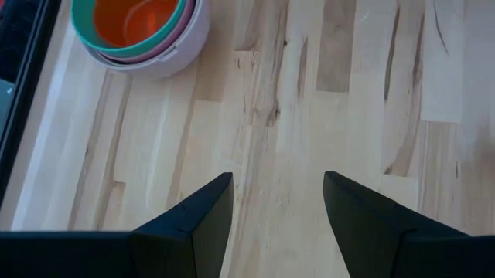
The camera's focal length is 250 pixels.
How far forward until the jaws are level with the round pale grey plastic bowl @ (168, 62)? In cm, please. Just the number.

22.9

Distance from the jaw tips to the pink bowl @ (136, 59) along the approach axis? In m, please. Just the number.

0.220

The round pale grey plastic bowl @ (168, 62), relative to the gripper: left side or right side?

left

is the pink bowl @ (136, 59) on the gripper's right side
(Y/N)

N.

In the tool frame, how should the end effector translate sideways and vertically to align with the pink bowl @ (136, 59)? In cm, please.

14.8 left / 4.7 up

